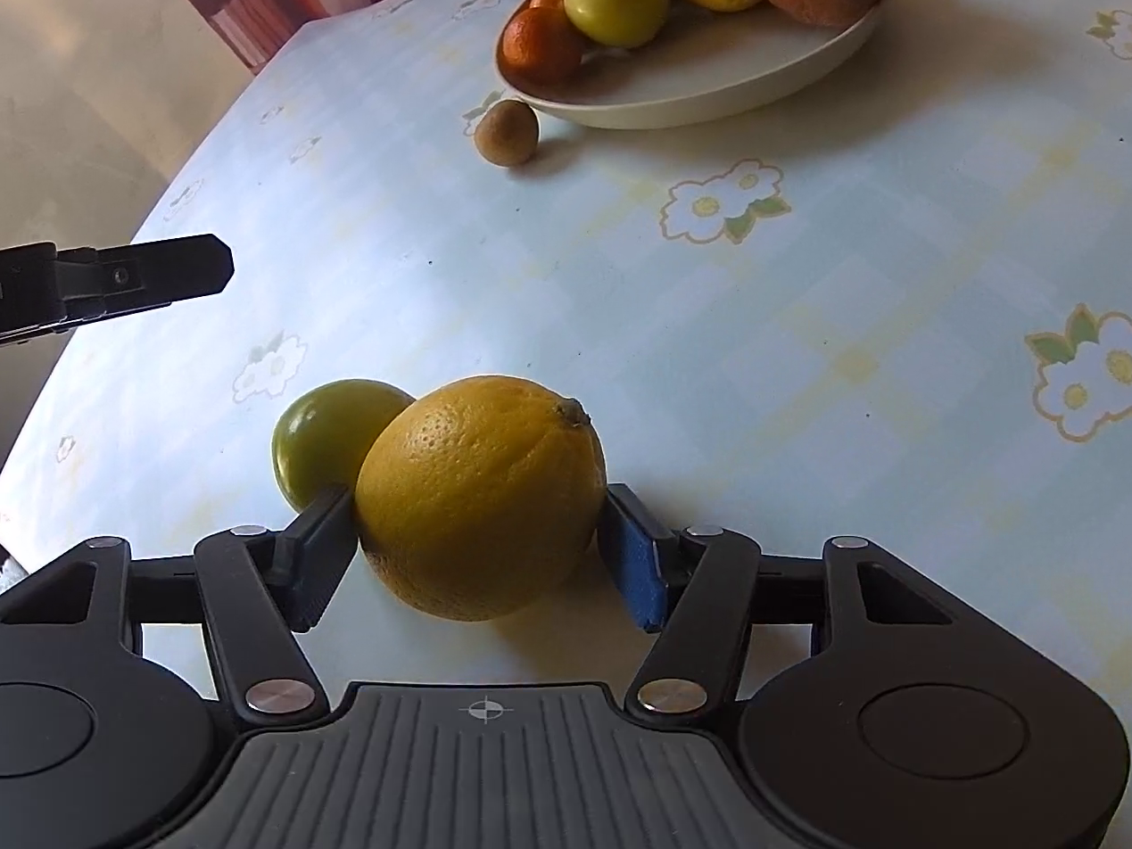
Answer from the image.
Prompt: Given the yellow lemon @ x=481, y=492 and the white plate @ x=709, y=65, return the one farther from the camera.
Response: the white plate

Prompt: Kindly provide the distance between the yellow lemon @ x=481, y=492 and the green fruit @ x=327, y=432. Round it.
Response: approximately 6 cm

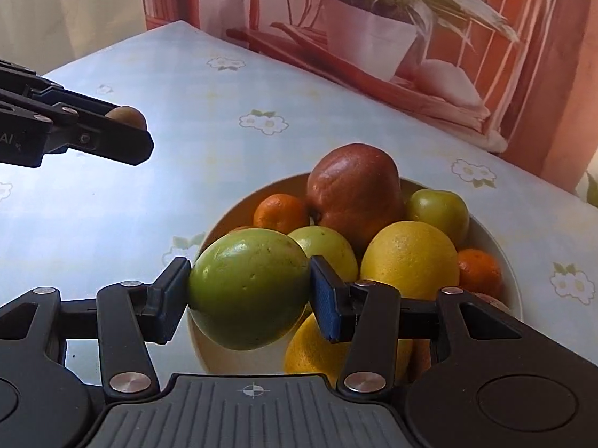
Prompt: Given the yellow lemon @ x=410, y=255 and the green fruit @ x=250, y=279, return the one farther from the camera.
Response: the yellow lemon

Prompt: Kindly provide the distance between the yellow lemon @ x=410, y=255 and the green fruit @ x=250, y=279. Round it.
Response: approximately 10 cm

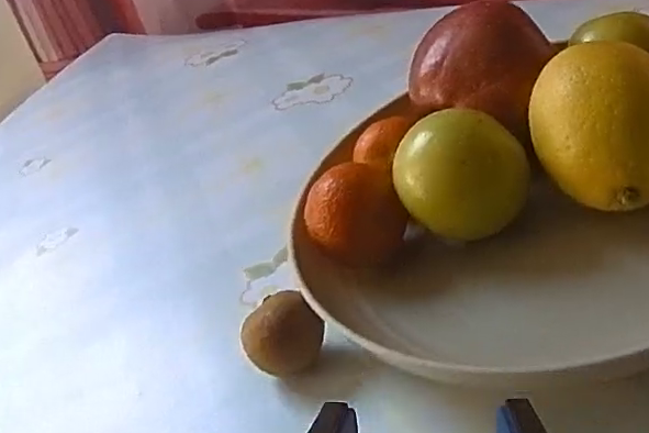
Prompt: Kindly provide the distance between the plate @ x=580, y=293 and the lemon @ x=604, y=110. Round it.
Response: approximately 6 cm

